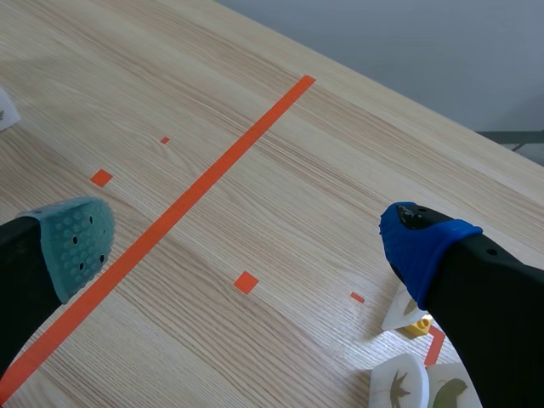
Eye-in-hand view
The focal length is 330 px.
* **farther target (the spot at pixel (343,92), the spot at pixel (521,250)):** The spot at pixel (343,92)
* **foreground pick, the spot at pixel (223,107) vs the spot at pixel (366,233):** The spot at pixel (366,233)
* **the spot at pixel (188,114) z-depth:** 18.1 inches
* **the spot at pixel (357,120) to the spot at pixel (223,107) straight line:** 7.7 inches
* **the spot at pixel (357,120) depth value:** 19.3 inches
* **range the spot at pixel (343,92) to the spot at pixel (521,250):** 12.8 inches
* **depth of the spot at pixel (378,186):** 17.1 inches
